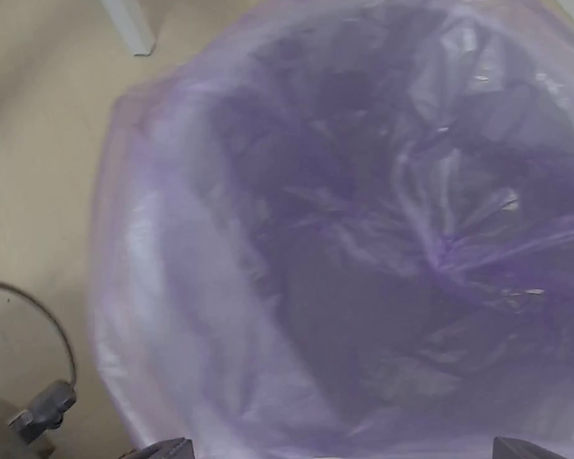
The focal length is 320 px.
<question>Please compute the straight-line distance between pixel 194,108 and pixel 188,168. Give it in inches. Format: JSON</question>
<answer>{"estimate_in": 0.8}</answer>
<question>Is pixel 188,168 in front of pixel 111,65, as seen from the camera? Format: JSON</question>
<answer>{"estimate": true}</answer>
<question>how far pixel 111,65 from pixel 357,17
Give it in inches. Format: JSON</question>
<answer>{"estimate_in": 16.0}</answer>
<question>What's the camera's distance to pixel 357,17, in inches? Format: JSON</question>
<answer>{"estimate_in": 5.0}</answer>
